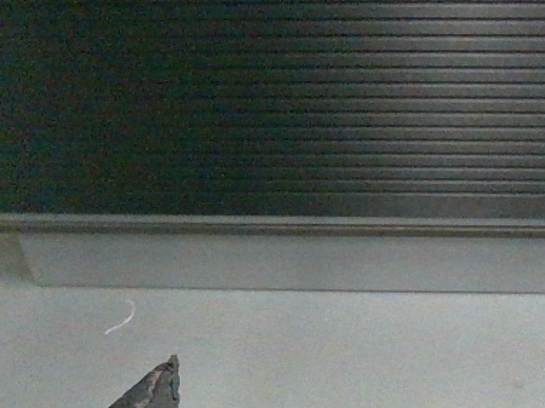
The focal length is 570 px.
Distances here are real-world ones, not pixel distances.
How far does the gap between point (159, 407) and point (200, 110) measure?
33.20 inches

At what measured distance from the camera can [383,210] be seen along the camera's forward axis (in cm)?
93.2

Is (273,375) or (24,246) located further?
(24,246)

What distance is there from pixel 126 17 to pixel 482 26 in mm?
505

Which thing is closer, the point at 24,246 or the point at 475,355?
the point at 475,355

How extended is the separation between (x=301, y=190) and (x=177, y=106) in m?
0.230

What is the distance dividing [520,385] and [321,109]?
52.3 centimetres

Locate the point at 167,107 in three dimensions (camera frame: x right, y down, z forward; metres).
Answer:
(-0.157, -0.146, 0.922)

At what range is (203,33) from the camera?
862mm

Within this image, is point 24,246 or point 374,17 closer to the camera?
point 374,17

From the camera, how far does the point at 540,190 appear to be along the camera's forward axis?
34.30 inches

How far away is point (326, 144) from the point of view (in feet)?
2.957

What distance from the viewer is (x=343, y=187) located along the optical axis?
92.9cm

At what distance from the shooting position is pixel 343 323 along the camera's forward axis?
1.001m

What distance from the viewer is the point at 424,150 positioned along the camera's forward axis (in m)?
0.877

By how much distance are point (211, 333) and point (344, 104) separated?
0.454 m

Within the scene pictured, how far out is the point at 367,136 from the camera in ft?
2.902

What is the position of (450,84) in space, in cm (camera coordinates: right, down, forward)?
(26.1, -17.6, 82.9)

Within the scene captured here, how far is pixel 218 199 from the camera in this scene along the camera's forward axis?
975 mm

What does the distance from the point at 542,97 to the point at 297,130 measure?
14.62 inches

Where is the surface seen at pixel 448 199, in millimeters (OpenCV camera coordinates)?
(285, -9, 903)
